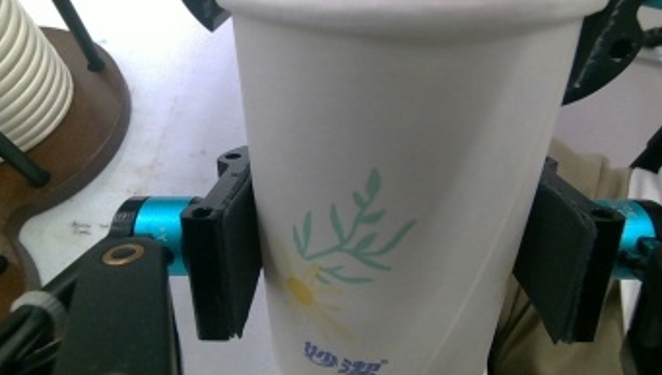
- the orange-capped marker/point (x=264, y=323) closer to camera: not found
